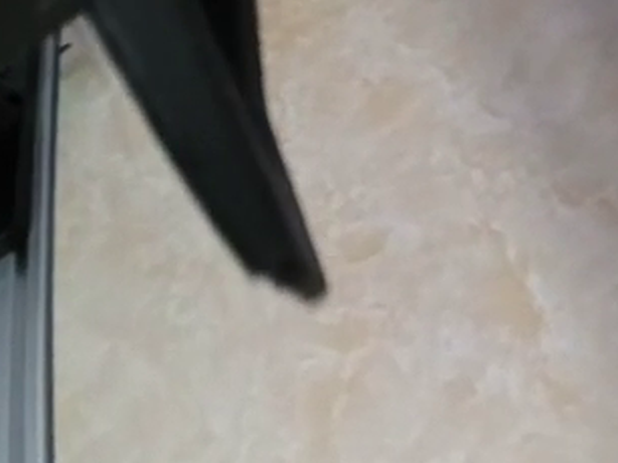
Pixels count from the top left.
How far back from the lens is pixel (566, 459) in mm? Approximately 273 millimeters.
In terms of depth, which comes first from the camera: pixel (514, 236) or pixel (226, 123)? It looks like pixel (226, 123) is nearer.
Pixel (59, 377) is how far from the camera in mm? 410 millimeters from the camera.
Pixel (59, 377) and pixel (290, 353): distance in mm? Straight line: 112 millimeters.
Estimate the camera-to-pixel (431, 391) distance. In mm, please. It's roughly 311 millimeters from the lens.
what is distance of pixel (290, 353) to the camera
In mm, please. Roughly 352 millimeters.
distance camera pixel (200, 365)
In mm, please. The camera is 372 millimeters from pixel (200, 365).
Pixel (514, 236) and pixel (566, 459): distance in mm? Approximately 84 millimeters.
